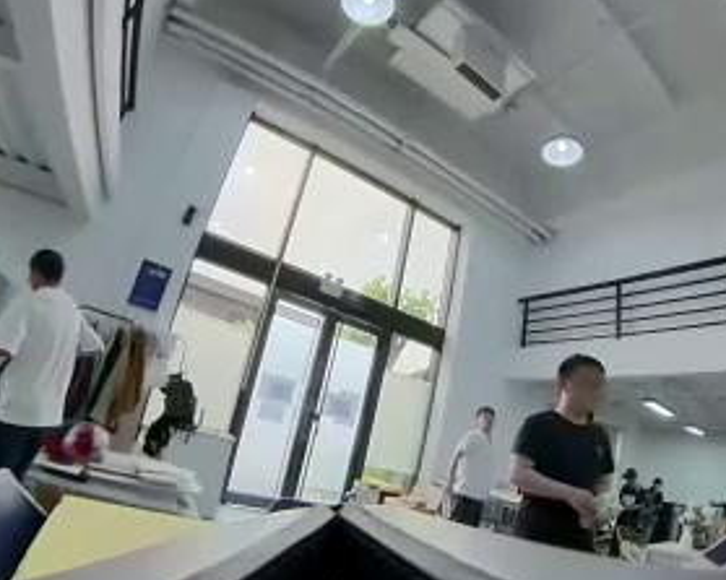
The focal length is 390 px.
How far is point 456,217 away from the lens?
5973 millimetres

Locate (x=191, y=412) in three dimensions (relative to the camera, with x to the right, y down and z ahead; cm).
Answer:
(-145.0, 103.4, 305.6)

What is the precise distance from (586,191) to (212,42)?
5669 mm

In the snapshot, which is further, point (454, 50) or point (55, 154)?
point (454, 50)

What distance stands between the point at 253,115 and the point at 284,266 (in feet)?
6.526

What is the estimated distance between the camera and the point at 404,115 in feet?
17.292

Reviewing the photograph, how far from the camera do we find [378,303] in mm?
5062

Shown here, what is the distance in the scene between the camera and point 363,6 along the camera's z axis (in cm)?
353.7

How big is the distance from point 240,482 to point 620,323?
16.451ft

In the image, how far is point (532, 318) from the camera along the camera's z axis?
5.895m

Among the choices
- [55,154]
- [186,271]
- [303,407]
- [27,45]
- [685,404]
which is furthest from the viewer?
[685,404]

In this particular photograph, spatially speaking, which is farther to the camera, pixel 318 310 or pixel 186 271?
pixel 318 310

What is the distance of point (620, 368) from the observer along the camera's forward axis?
4460 mm

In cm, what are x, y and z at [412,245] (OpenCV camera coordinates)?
(71.0, -63.6, 564.6)

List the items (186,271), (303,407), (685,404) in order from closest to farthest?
(186,271)
(303,407)
(685,404)

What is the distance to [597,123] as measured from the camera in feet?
17.388

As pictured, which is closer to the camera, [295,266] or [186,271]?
[186,271]

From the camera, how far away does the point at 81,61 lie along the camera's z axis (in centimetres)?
168.0

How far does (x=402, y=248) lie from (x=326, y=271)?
1272 mm

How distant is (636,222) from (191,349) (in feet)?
19.427

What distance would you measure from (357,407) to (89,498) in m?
3.226

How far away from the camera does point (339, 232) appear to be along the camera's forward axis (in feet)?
16.497

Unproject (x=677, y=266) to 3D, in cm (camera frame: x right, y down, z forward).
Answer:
(392.2, -34.0, 428.4)
